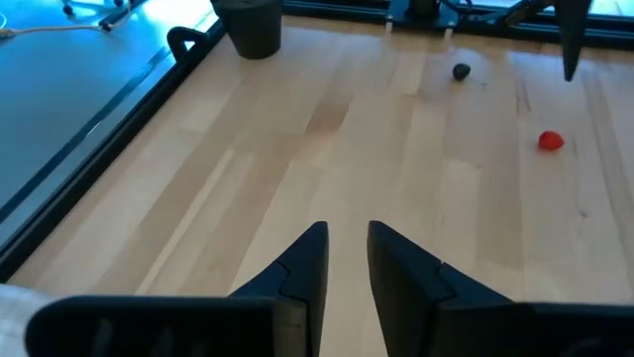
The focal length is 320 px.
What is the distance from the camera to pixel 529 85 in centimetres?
49.2

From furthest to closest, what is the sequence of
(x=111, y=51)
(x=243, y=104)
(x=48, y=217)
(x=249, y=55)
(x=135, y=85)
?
(x=111, y=51), (x=135, y=85), (x=249, y=55), (x=243, y=104), (x=48, y=217)

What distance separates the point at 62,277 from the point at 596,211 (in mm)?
598

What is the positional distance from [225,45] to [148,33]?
2.319 metres

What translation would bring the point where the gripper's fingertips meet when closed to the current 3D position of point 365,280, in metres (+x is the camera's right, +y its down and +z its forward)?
(0.036, 0.082, 0.218)

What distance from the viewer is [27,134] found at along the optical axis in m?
1.811

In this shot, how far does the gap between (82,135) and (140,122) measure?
1.695 m

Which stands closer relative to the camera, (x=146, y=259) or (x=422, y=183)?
(x=146, y=259)

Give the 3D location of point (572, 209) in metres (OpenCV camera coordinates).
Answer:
(0.287, 0.032, 0.362)

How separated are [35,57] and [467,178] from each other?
309.8cm

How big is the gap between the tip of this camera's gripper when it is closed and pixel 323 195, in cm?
28.3

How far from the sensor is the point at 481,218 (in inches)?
14.23

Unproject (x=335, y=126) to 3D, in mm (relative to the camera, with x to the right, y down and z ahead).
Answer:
(22, -80, 463)

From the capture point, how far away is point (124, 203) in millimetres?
402

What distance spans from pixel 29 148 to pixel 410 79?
2.132 meters

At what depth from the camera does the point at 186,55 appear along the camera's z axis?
1.849ft

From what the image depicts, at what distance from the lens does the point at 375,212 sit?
375 millimetres

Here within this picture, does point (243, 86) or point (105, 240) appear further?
point (243, 86)

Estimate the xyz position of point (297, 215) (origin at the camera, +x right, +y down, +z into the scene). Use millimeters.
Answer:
(-26, 40, 378)

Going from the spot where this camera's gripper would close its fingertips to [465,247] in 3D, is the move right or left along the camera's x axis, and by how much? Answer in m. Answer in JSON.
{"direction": "right", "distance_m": 0.146}

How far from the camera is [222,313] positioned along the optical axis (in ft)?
0.113

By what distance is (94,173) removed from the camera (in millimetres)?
424

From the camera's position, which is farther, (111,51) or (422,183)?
(111,51)

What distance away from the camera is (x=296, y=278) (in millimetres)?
67

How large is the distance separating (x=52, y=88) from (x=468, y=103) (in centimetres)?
257.0

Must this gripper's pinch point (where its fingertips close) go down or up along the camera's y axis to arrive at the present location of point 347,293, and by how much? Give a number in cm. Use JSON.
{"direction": "down", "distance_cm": 9.3}

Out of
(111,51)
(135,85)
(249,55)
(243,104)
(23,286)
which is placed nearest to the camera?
(23,286)
